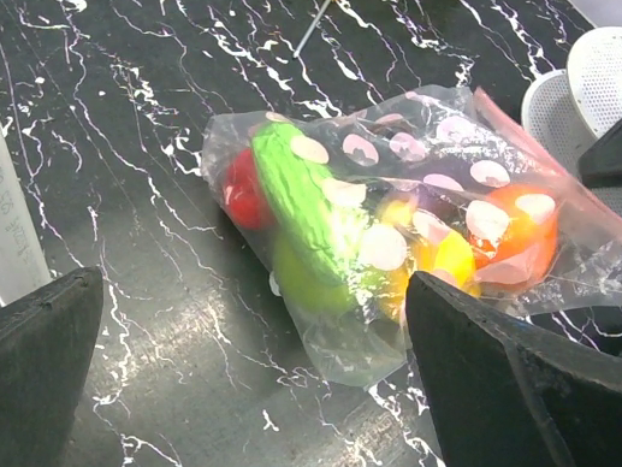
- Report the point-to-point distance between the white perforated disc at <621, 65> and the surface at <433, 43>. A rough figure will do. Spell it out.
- seventeen centimetres
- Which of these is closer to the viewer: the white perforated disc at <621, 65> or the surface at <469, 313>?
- the surface at <469, 313>
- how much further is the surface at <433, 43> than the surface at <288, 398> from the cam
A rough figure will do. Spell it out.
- nineteen centimetres
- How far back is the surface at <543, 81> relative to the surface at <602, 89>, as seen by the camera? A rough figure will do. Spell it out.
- eight centimetres
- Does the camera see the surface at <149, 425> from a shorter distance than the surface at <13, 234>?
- no
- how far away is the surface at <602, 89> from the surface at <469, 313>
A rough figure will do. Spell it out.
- forty-seven centimetres
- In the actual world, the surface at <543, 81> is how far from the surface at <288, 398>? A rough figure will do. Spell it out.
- forty-four centimetres
